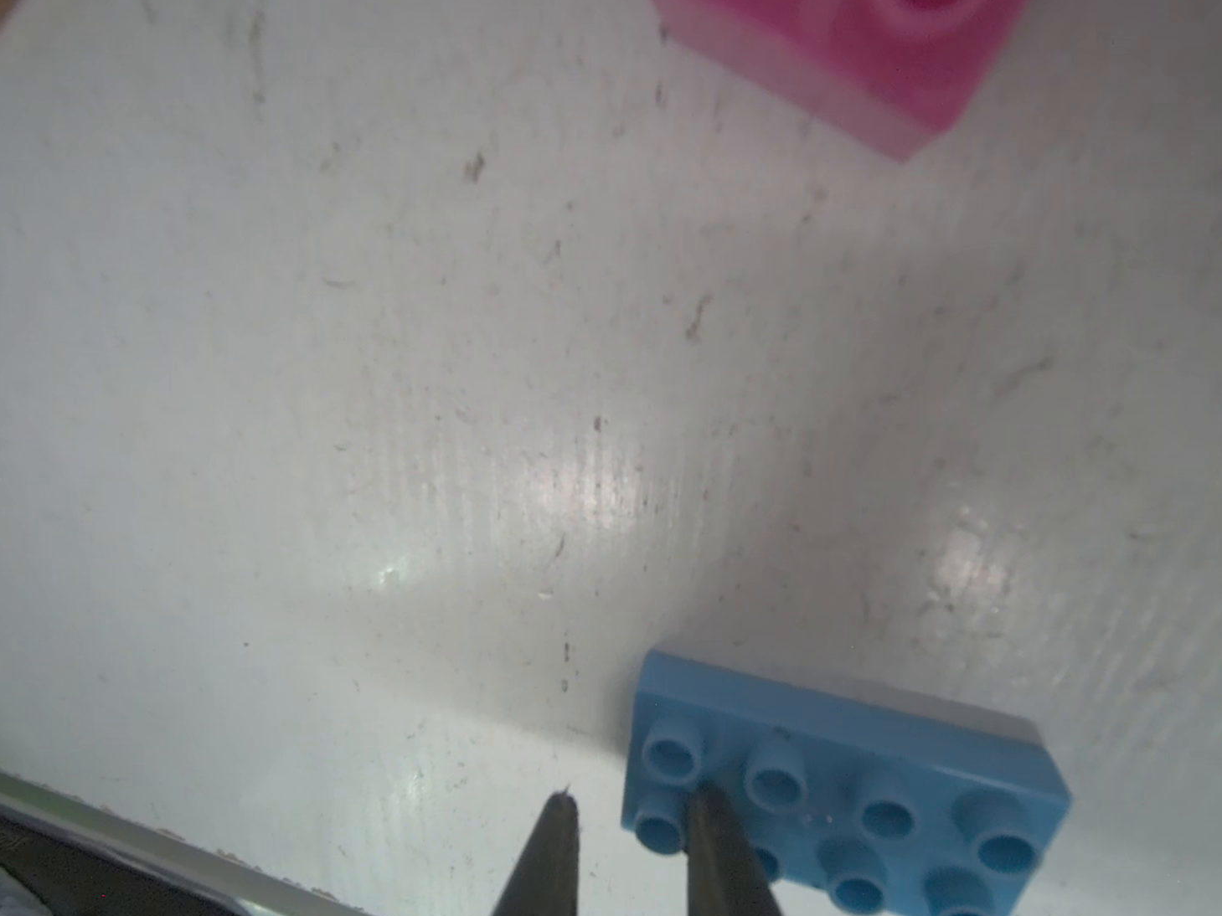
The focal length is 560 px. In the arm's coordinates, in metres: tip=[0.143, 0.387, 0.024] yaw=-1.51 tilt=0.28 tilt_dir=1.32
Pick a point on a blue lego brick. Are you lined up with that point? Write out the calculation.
Blue lego brick: pixel (904, 811)
Spot straight below the gripper: (620, 748)
Gap right in the picture ≈ 0.045 m
Gap up in the picture ≈ 0.009 m, after correcting for the viewing angle (in raw pixels, the point is below the landing spot)
Picture right, in the arm's axes = (cos(yaw), sin(yaw)) = (cos(-1.51), sin(-1.51)) = (0.061, -0.998)
Picture up, in the arm's axes = (-sin(yaw), cos(yaw)) = (0.998, 0.061)
Move = gap right × picture right + gap up × picture up = 0.045 × (0.061, -0.998) + 0.009 × (0.998, 0.061) = (0.012, -0.044) m
Target = tip + move = (0.143, 0.387) + (0.012, -0.044) = (0.155, 0.343) m
Distance to move = √(0.012² + (-0.044)²) = 0.046 m
Lined up (within 0.02 m)? 0.046 ≥ 0.02, so no
